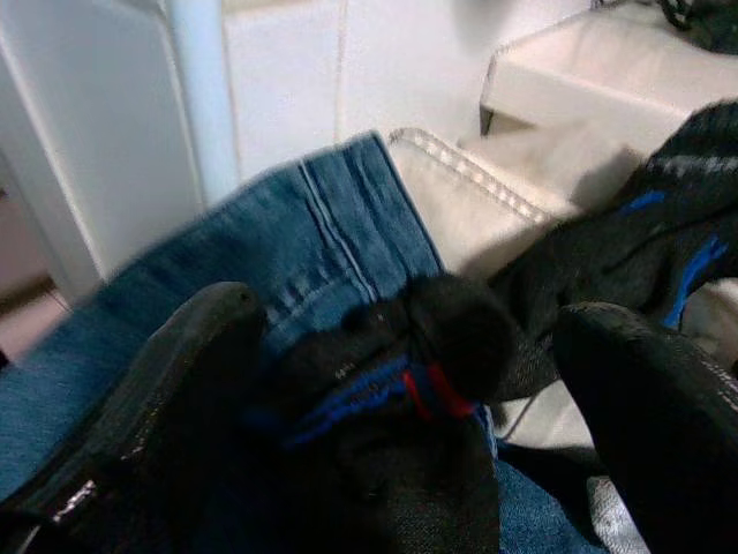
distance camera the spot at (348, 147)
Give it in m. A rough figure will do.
That's 0.16 metres.

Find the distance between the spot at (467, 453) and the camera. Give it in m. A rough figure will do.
0.12 metres from the camera.

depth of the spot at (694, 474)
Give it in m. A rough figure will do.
Somewhere near 0.06 metres.

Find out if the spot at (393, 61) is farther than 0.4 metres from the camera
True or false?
False

